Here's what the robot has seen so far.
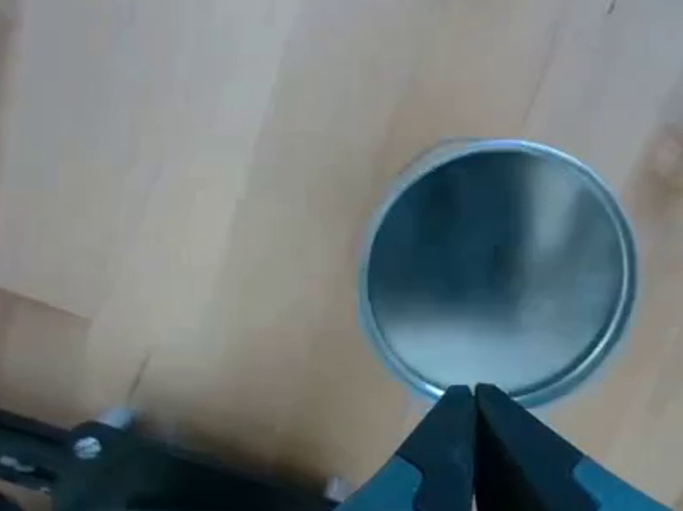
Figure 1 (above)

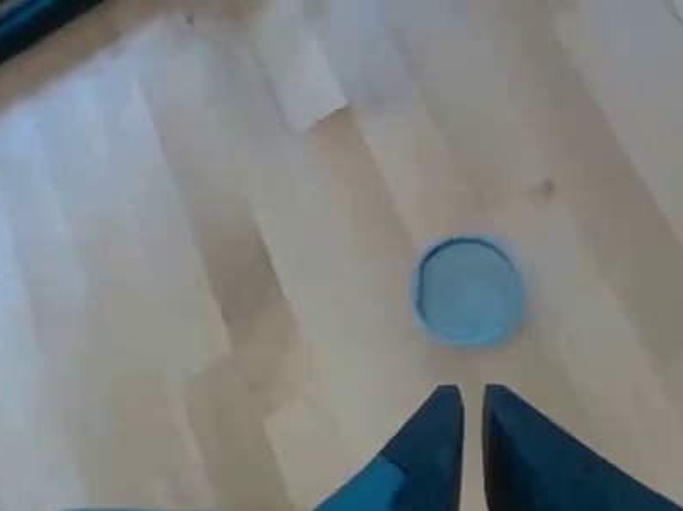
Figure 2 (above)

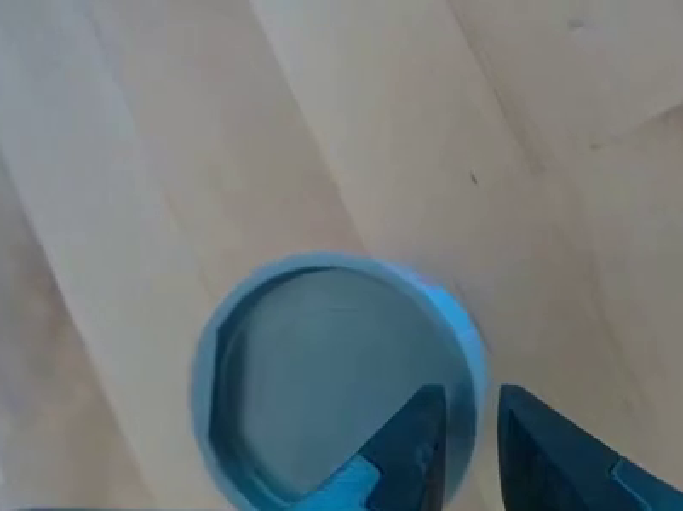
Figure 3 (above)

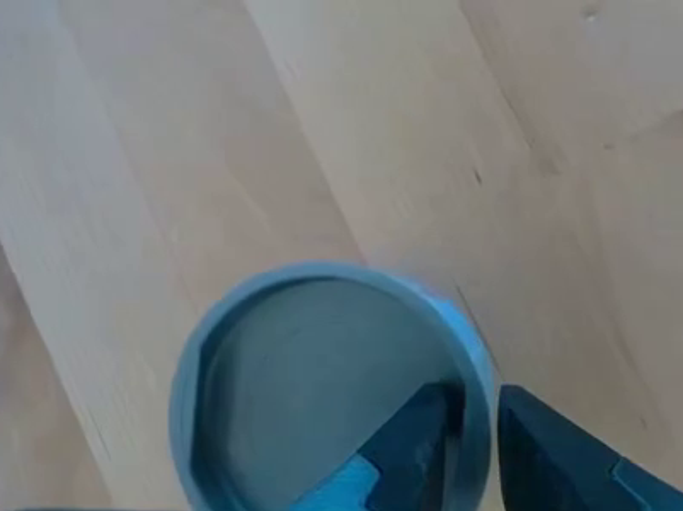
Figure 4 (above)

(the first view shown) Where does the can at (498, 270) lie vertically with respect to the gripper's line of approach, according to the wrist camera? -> 18 millimetres up.
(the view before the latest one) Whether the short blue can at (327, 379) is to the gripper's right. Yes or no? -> No.
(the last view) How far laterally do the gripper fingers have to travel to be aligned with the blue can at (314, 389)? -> 34 millimetres left.
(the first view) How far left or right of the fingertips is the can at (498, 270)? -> 10 millimetres right.
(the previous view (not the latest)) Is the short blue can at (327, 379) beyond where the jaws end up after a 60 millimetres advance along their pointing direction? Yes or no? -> No.
